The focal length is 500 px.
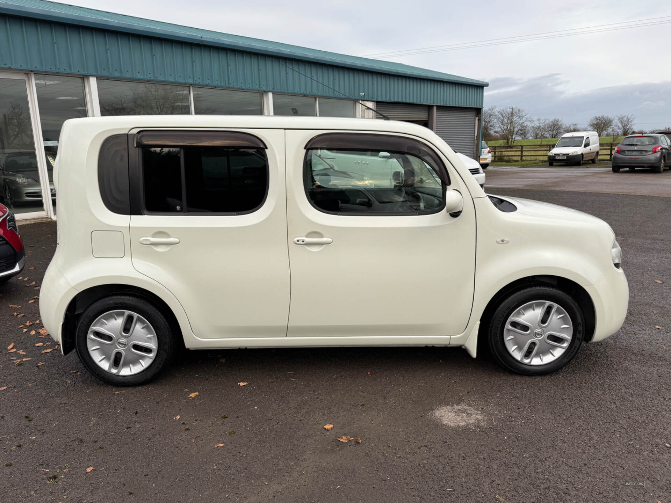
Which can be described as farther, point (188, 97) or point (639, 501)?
point (188, 97)

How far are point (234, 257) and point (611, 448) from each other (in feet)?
8.34

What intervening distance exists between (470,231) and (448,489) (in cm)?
166

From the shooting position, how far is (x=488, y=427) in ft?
10.0

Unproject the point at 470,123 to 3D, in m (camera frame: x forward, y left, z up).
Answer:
(24.14, -6.48, 6.12)

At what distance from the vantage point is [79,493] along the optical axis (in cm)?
254

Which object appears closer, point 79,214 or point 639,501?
point 639,501

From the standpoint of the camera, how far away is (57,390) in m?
3.60

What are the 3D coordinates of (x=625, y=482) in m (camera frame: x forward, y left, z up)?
(2.54, -1.46, -1.16)

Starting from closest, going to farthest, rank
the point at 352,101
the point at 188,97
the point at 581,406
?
the point at 581,406 < the point at 188,97 < the point at 352,101

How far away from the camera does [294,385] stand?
3.62 metres

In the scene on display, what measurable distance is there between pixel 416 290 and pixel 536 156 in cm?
3523

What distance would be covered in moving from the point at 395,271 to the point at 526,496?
60.7 inches

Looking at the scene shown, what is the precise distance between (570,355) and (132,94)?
1056 centimetres

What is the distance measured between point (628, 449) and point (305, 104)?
13639mm

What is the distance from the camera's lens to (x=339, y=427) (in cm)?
309

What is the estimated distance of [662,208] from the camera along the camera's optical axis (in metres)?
11.7

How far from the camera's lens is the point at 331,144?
3.38 meters

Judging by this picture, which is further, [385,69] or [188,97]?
[385,69]

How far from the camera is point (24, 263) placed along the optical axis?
18.9ft

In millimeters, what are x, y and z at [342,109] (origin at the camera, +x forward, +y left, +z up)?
(16453, -234, 4654)

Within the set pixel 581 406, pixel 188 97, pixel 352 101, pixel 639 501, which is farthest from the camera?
pixel 352 101

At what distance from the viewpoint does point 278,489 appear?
255cm
